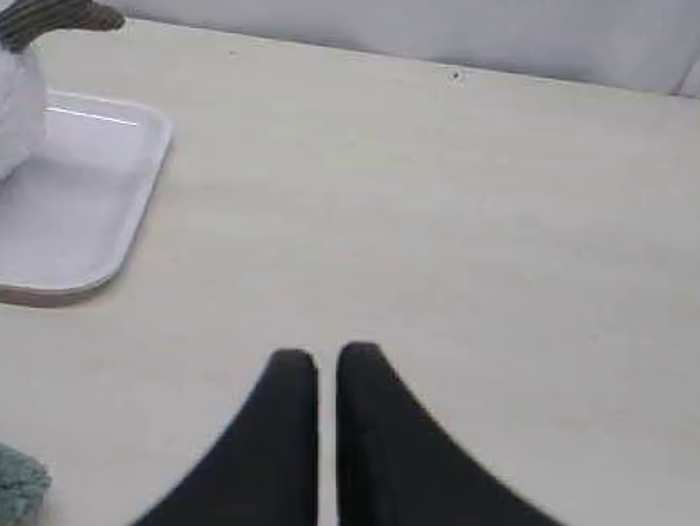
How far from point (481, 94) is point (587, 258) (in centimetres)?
21.7

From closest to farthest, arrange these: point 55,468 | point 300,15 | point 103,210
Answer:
point 55,468
point 103,210
point 300,15

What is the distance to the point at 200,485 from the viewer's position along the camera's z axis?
8.0 cm

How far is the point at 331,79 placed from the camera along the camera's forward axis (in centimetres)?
64.0

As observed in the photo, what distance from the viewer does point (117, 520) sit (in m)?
0.303

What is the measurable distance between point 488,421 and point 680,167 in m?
0.339

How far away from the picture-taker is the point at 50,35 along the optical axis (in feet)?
1.994

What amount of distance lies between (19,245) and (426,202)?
24.5 cm

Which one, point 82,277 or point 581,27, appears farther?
point 581,27

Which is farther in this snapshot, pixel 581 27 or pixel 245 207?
pixel 581 27

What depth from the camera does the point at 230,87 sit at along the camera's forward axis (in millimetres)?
594

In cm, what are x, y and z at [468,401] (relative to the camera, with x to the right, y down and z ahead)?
(5.4, 6.4, 38.9)

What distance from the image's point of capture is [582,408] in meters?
0.401

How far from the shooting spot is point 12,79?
14.83 inches

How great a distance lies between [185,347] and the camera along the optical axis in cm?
37.8

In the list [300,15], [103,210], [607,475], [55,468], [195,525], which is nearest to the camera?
[195,525]

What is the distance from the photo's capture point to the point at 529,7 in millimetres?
685

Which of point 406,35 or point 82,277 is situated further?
point 406,35

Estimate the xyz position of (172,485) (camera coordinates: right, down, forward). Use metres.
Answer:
(-0.069, 0.086, 0.320)

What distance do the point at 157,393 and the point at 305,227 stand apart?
0.501 feet

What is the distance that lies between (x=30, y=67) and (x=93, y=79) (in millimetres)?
177

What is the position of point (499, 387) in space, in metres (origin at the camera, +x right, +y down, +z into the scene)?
(0.071, 0.059, 0.401)

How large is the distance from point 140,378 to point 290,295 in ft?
0.311
